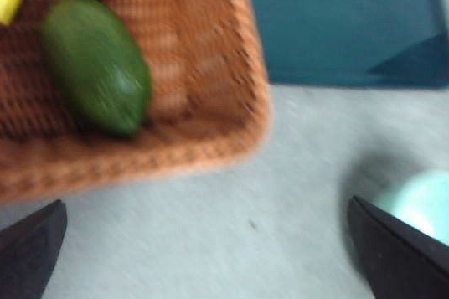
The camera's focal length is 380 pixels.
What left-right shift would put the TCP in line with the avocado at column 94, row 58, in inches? 2.6 inches left
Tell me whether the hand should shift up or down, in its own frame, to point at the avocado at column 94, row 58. up
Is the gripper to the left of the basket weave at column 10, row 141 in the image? no
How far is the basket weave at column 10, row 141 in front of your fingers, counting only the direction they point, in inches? around 4.2 inches
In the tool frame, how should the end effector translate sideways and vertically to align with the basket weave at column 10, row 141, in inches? 4.8 inches left, 0.9 inches down
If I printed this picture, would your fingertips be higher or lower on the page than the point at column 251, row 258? higher
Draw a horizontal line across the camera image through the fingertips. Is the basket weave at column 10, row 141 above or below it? above
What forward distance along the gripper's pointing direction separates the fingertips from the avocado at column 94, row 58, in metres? around 0.106 metres
